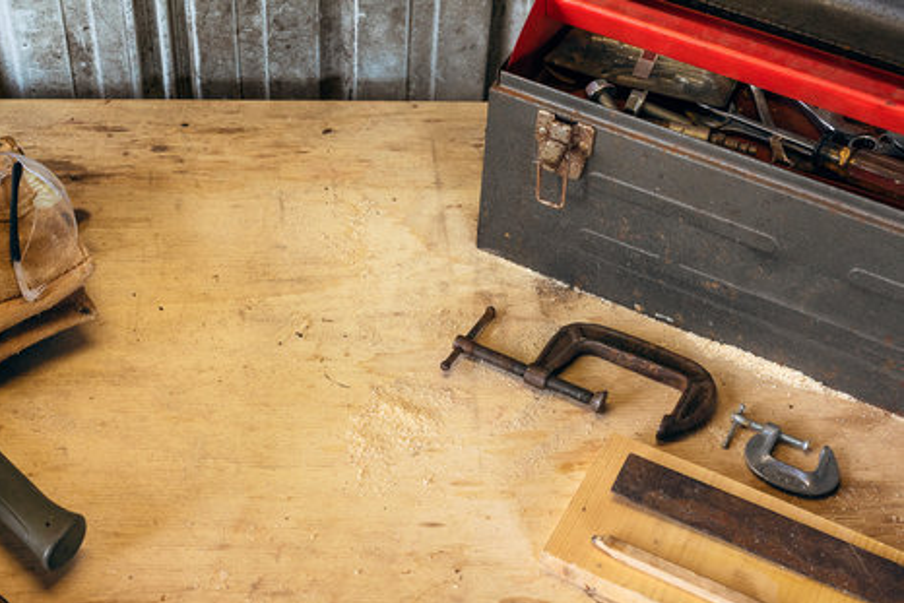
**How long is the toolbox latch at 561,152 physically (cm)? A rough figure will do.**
7 centimetres

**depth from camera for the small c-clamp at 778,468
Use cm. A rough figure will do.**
121 centimetres

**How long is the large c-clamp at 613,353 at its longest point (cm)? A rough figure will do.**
22 centimetres

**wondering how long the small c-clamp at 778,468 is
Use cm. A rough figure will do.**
9 centimetres

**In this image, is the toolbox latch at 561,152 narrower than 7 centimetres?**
Yes

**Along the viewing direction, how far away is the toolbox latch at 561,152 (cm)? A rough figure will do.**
129 centimetres

